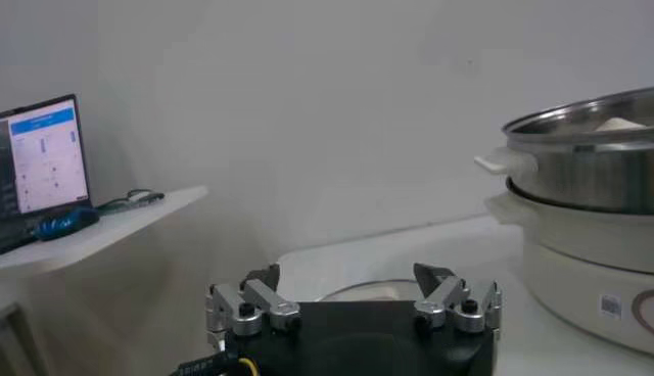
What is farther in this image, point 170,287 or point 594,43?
point 170,287

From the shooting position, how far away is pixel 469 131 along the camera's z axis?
0.700m

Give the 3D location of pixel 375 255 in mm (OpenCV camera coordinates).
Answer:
(89, 127, 662)

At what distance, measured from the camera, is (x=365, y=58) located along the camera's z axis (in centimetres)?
69.0

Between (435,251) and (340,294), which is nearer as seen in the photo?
(340,294)

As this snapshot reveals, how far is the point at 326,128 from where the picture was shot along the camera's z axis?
0.731 meters

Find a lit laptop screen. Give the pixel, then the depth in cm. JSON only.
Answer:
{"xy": [42, 154], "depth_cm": 71.0}

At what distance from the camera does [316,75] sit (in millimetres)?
708

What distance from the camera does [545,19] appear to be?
63.6cm

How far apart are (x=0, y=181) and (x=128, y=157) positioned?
9.94 inches

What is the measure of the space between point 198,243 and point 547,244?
0.733m

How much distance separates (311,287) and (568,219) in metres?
0.404

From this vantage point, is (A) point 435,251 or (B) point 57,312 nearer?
(A) point 435,251

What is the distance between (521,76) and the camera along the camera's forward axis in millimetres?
665

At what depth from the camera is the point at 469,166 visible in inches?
28.20

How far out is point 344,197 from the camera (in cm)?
76.1

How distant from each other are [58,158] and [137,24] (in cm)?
33.5

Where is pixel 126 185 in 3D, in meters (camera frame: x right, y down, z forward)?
(-0.500, -0.014, 0.817)
